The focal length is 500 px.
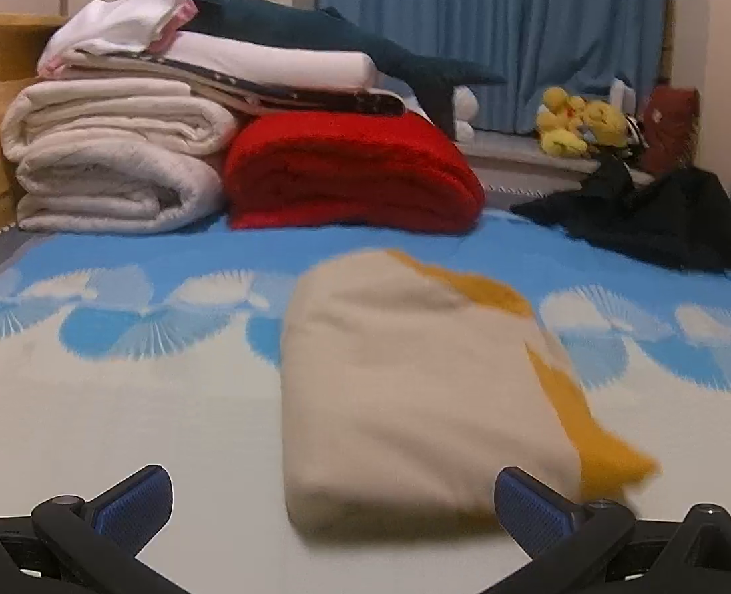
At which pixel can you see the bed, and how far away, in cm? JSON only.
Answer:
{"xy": [17, 439], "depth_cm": 42.6}

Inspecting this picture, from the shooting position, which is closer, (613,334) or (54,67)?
(613,334)

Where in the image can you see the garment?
(418, 399)

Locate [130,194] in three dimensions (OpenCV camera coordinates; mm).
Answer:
(-536, -249, 1036)

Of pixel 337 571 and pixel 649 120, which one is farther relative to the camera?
pixel 649 120

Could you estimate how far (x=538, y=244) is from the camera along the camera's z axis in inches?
44.02

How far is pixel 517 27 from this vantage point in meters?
1.949

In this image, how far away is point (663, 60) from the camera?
1871 mm

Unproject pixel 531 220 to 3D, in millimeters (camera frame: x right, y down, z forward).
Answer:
(450, -213, 1290)

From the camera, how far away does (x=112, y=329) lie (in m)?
0.654

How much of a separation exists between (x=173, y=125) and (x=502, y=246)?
0.796 metres

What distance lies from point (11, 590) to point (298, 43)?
4.186ft

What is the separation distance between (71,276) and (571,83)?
2206 millimetres

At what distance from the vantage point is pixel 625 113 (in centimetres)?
160.6

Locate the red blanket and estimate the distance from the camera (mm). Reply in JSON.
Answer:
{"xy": [351, 172], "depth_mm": 1038}

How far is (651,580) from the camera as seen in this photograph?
0.192ft

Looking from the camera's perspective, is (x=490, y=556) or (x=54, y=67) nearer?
(x=490, y=556)

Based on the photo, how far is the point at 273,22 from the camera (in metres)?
1.109

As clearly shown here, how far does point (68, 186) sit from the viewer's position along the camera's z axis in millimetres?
1036

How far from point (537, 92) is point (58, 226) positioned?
1993 millimetres
